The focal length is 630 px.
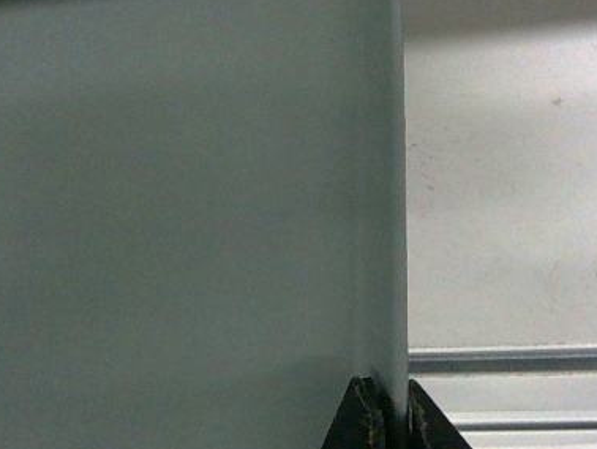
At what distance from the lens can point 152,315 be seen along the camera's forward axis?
120 mm

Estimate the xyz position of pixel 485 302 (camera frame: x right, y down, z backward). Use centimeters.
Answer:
(6.6, 2.8, -22.0)

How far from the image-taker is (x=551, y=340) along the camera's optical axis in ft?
0.689

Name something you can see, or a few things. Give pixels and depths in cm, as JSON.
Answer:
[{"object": "tray", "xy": [105, 230], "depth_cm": 13.0}]

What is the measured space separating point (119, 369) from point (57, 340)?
1.5cm

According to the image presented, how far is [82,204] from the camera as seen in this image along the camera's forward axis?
13.5cm

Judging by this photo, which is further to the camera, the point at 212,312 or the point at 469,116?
the point at 469,116

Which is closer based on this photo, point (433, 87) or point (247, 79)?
point (247, 79)

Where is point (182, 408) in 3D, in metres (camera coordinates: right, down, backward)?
(-0.020, 0.033, -0.111)

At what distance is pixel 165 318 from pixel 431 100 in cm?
17.2

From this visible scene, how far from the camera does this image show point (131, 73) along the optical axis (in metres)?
0.146

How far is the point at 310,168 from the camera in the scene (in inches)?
4.93

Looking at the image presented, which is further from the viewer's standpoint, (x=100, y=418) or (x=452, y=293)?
(x=452, y=293)

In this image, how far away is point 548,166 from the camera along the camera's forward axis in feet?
0.769

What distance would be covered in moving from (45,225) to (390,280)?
0.078 m

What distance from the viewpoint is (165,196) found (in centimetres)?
13.0

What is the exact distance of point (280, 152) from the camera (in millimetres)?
128

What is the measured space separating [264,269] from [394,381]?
3.6cm
